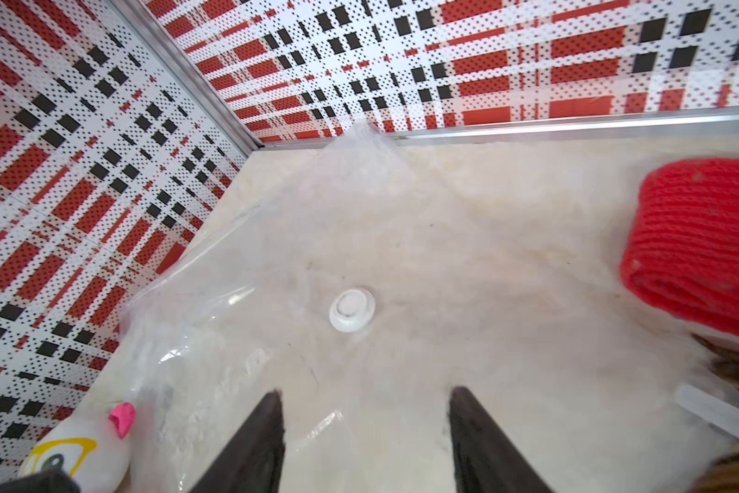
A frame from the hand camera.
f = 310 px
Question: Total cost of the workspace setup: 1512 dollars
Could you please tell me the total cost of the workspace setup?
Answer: The total cost of the workspace setup is 1512 dollars.

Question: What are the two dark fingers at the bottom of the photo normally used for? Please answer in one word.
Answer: Gripping

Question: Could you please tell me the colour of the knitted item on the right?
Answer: Bright red

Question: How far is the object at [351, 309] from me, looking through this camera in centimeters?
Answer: 36.8 cm

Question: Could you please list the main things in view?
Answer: There is a small round white object on a clear plastic sheet, a folded knitted item, part of a white toy-like object, patterned panels and two dark gripper fingers.

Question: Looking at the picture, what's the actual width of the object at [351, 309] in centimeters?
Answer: 5.6 cm

